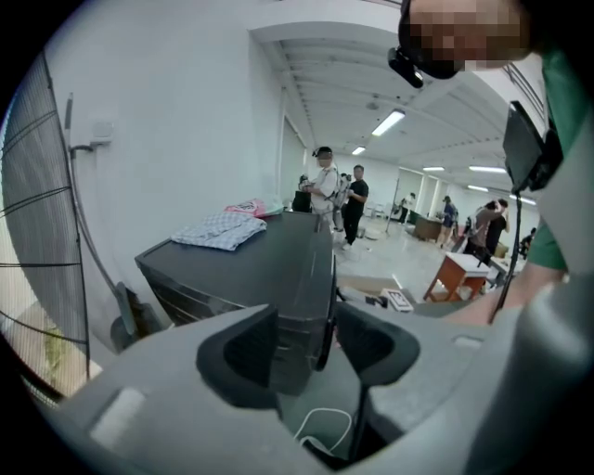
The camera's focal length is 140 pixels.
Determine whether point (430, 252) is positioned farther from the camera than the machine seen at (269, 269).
Yes.

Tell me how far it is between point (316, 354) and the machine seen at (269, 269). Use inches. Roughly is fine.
It's about 8 inches.

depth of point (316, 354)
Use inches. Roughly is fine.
9 inches.

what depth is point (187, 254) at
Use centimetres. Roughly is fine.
Roughly 28 centimetres from the viewpoint.

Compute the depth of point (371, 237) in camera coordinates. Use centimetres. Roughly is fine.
Somewhere near 328 centimetres.

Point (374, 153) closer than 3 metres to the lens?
No.

